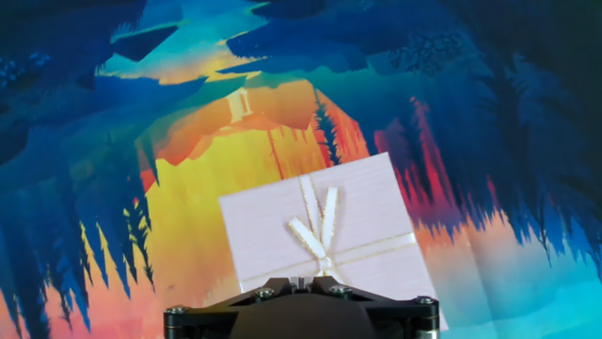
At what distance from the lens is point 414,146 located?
448mm

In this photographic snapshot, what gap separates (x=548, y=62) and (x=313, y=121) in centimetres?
26.5

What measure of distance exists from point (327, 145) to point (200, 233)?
157mm

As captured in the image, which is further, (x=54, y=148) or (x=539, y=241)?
(x=539, y=241)

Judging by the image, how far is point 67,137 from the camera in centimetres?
42.3

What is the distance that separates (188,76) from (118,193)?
0.136 meters

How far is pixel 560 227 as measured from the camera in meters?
0.454

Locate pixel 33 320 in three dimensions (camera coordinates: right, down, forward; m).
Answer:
(-0.262, 0.140, 0.410)

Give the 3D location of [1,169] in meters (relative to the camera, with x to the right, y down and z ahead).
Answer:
(-0.298, -0.006, 0.417)

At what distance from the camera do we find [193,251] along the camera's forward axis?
1.397 feet

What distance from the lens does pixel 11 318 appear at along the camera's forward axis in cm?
40.9

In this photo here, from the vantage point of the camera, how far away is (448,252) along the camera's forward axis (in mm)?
444

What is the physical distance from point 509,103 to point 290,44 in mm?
242

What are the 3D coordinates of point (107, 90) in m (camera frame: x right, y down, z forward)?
(-0.198, -0.085, 0.428)

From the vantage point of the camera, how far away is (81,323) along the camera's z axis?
0.414m

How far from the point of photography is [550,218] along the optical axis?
45.4 centimetres

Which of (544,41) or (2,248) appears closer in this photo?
(2,248)

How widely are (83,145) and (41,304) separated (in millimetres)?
159

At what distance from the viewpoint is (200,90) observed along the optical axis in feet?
1.426

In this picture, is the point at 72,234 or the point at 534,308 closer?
the point at 72,234

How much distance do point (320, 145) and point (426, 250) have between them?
155mm
